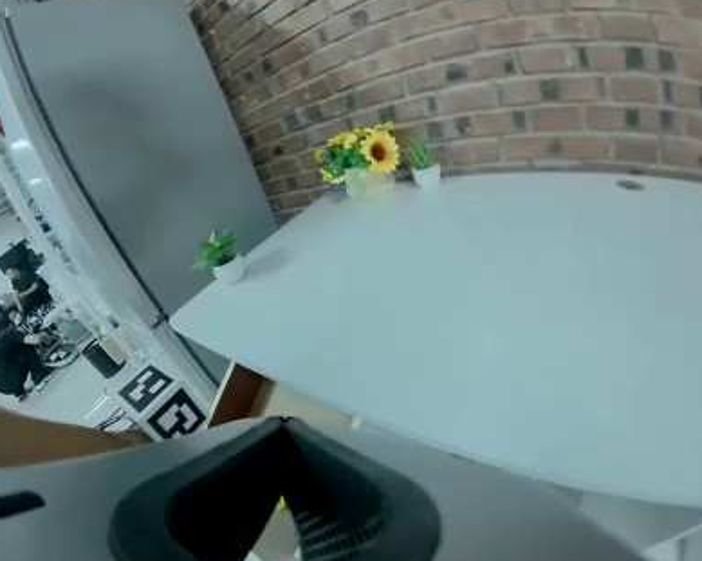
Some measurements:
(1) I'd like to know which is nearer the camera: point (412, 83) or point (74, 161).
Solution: Point (74, 161), I think.
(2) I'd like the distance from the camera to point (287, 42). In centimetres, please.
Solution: About 56.6 centimeters from the camera.
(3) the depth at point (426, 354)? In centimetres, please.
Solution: Around 25.1 centimeters.
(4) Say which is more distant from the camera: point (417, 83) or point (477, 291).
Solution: Farther: point (417, 83)
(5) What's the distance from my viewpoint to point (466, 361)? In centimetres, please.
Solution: It's 23.5 centimeters away.
